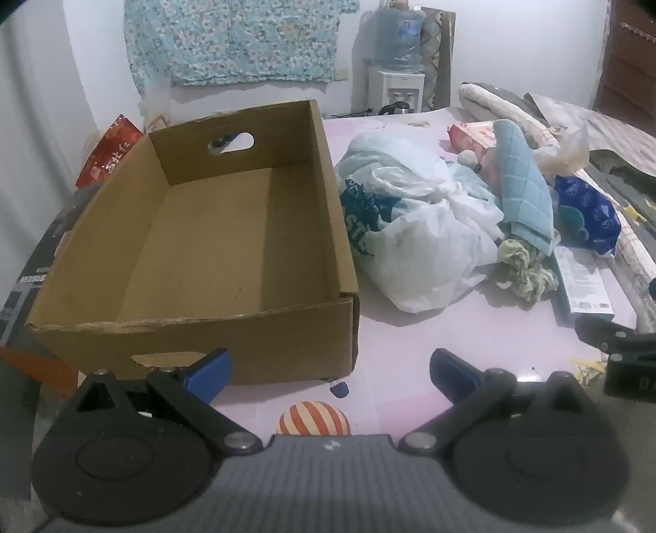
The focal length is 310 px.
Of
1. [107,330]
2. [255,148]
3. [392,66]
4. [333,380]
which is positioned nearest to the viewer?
[107,330]

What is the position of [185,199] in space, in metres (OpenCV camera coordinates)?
(-0.236, -0.134, 0.450)

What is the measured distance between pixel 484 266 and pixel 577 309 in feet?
0.420

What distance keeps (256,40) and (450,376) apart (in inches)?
71.48

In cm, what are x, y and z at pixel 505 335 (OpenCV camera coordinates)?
(18.1, 5.5, 27.6)

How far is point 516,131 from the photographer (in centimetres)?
30.8

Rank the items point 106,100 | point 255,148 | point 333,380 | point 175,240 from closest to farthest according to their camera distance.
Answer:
1. point 333,380
2. point 175,240
3. point 255,148
4. point 106,100

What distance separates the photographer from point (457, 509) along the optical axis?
37 mm

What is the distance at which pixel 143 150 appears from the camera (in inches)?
15.03

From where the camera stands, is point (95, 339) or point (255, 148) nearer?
point (95, 339)

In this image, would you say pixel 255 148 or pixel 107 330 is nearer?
pixel 107 330

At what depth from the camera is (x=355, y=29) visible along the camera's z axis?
51.01 inches

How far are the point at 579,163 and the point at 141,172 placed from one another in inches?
25.50

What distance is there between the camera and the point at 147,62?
3.780ft

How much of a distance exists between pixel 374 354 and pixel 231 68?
1.740m

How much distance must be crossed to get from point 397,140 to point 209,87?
1.626 m

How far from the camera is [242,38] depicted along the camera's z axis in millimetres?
1220

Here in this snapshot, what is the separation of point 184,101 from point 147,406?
6.169 feet

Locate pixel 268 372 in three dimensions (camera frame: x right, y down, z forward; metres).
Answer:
(-0.049, 0.072, 0.235)

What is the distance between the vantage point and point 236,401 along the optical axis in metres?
0.250

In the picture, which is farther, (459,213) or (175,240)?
(175,240)

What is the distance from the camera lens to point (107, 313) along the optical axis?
285 mm

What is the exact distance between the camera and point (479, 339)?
0.906 ft
